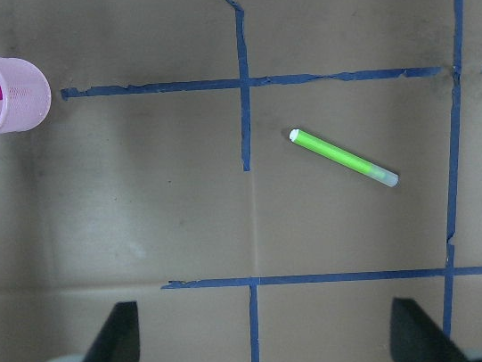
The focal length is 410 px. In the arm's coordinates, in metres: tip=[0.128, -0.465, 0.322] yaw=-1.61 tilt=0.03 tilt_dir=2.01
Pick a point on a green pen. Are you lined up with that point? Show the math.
Green pen: pixel (299, 137)
Where the gripper would land: (249, 180)
Offset right in the picture ≈ 0.057 m
Offset up in the picture ≈ 0.050 m
Picture right, in the arm's axes = (cos(yaw), sin(yaw)) = (cos(-1.61), sin(-1.61)) = (-0.039, -0.999)
Picture up, in the arm's axes = (-sin(yaw), cos(yaw)) = (0.999, -0.039)
Move = offset right × picture right + offset up × picture up = 0.057 × (-0.039, -0.999) + 0.050 × (0.999, -0.039) = (0.048, -0.059) m
Goal = tip + move = (0.128, -0.465) + (0.048, -0.059) = (0.176, -0.524) m
Length of the move = √(0.048² + (-0.059)²) = 0.076 m
Lined up (within 0.02 m)? 0.076 ≥ 0.02, so no
